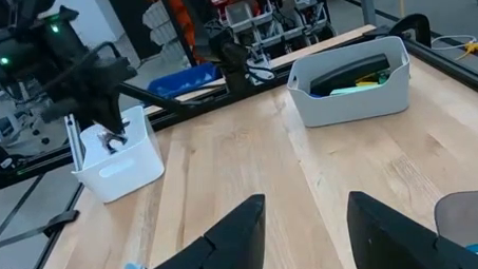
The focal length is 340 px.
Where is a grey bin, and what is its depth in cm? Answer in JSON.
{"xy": [384, 99], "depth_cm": 53.5}
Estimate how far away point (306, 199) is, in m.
0.46
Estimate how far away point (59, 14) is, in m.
0.53
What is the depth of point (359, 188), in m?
0.45
